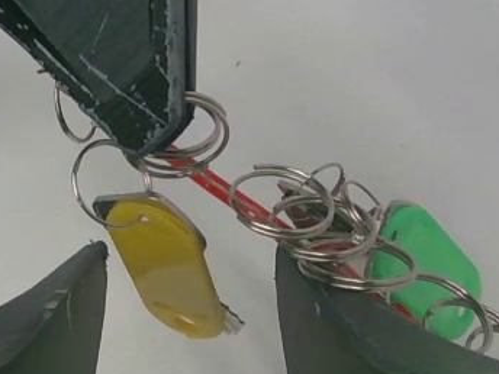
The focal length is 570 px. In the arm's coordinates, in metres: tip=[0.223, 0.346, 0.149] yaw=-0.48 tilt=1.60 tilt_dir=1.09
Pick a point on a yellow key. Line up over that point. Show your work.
Yellow key: pixel (160, 245)
Spot straight below the gripper: (190, 258)
Offset right in the image: about -0.001 m
Offset up in the image: about -0.013 m, ignoring height (the point only appears above the landing spot because of the viewpoint)
Image right, in the arm's axes = (cos(yaw), sin(yaw)) = (cos(-0.48), sin(-0.48)) = (0.887, -0.462)
Image up, in the arm's axes = (-sin(yaw), cos(yaw)) = (0.462, 0.887)
Move = offset right * image right + offset up * image up = -0.001 * (0.887, -0.462) + (-0.013) * (0.462, 0.887) = (-0.007, -0.011) m
New position = tip + move = (0.223, 0.346) + (-0.007, -0.011) = (0.216, 0.335) m
Distance to move = sqrt((-0.007)^2 + (-0.011)^2) = 0.013 m
Lined up before the move (within 0.02 m)? 0.013 < 0.02, so yes
